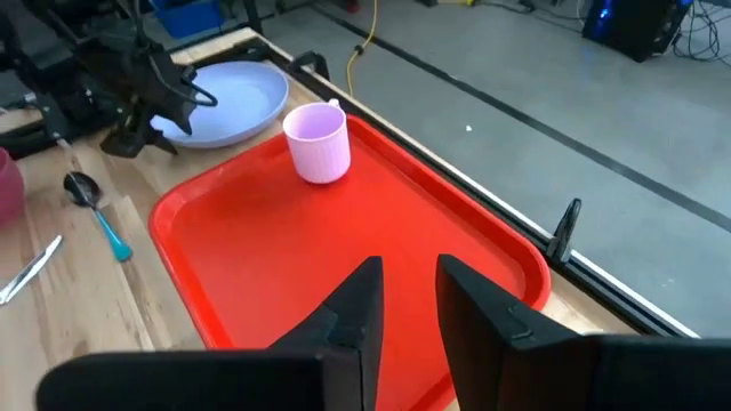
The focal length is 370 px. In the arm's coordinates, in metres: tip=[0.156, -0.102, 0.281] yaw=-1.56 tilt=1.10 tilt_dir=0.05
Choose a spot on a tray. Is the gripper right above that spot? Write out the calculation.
Tray: pixel (265, 235)
Going straight down, the gripper lands: below the picture
Offset right in the picture ≈ -0.183 m
Offset up in the picture ≈ 0.245 m
Picture right, in the arm's axes = (cos(yaw), sin(yaw)) = (cos(-1.56), sin(-1.56)) = (0.011, -1.000)
Picture up, in the arm's axes = (-sin(yaw), cos(yaw)) = (1.000, 0.011)
Move = offset right × picture right + offset up × picture up = -0.183 × (0.011, -1.000) + 0.245 × (1.000, 0.011) = (0.243, 0.186) m
New position = tip + move = (0.156, -0.102) + (0.243, 0.186) = (0.399, 0.084) m
Distance to move = √(0.243² + 0.186²) = 0.306 m
Lined up (within 0.02 m)? 0.306 ≥ 0.02, so no
